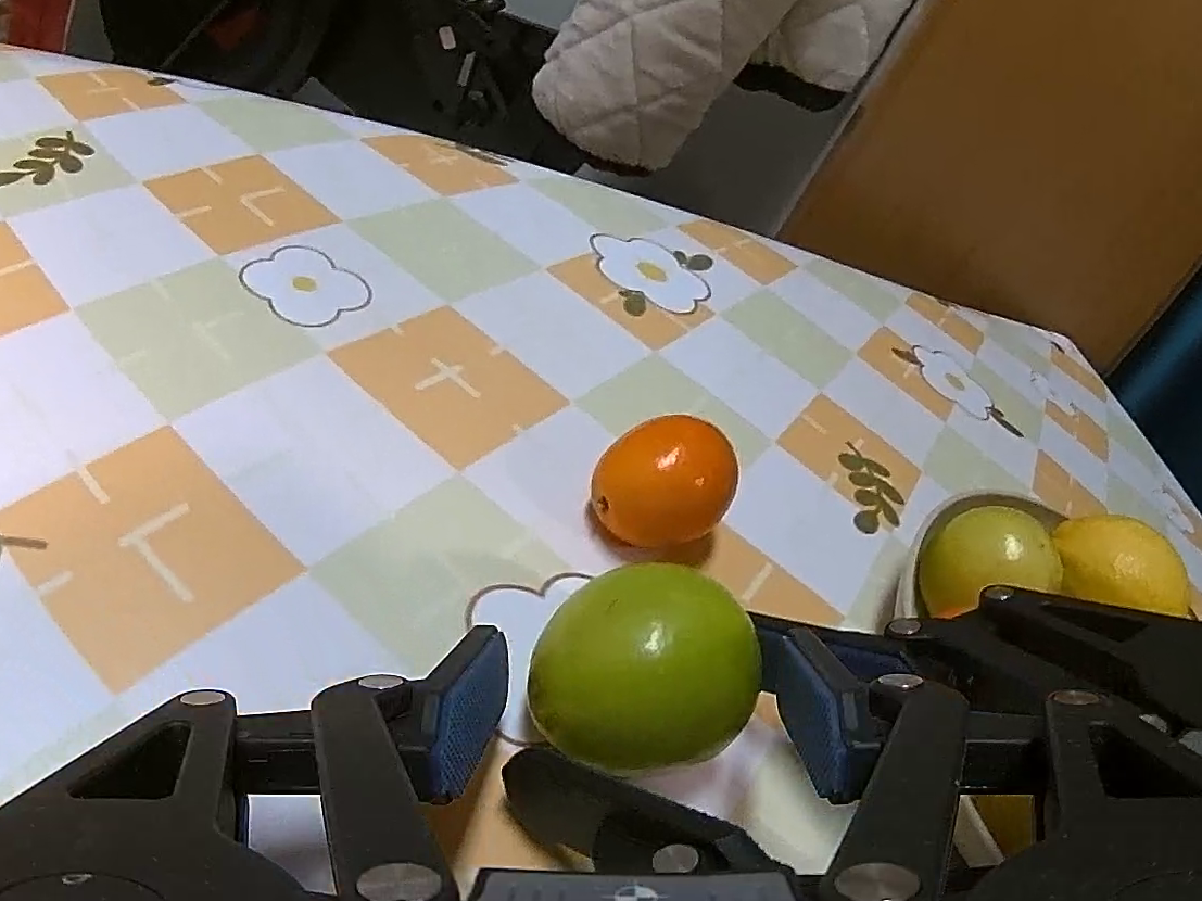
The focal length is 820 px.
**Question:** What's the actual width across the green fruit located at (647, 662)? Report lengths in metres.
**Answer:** 0.045 metres.

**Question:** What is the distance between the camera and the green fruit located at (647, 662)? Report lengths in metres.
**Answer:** 0.146 metres.

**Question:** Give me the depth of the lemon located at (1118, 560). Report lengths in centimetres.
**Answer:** 25.2 centimetres.

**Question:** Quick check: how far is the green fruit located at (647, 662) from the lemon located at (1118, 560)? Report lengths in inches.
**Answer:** 7.9 inches.

